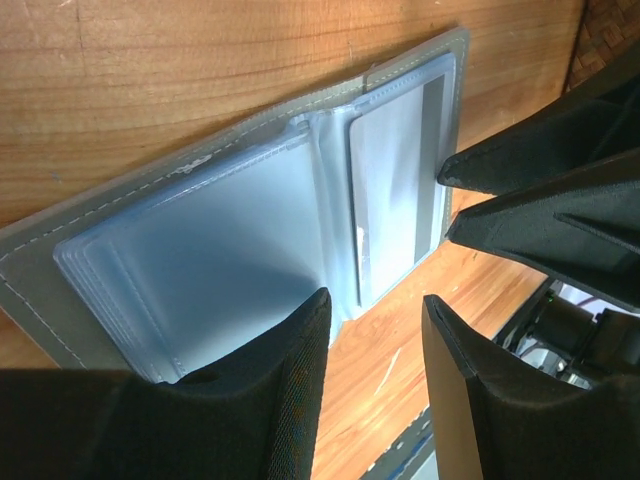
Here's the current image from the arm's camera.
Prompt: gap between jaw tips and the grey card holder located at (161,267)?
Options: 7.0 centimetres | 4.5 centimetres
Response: 7.0 centimetres

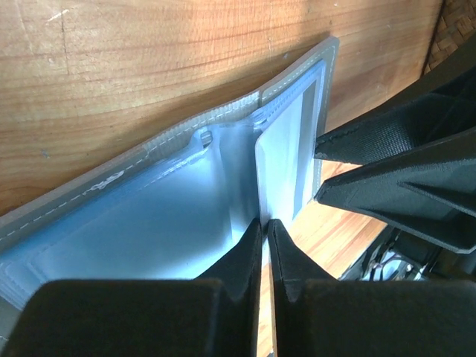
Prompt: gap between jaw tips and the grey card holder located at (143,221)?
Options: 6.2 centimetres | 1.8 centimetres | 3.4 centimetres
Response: 6.2 centimetres

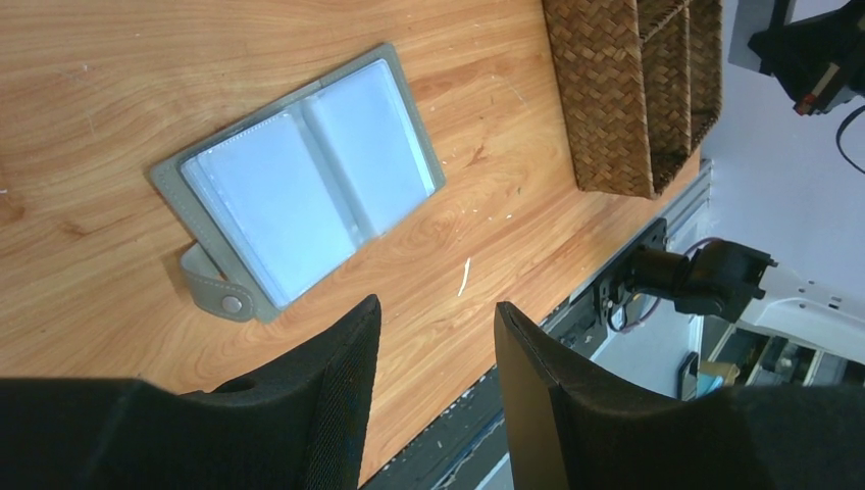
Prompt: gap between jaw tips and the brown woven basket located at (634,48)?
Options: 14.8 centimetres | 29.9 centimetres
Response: 29.9 centimetres

